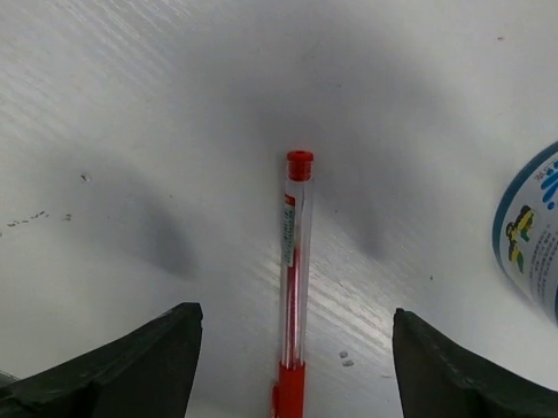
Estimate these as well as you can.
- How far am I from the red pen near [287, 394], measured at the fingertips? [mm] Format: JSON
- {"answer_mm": 52}
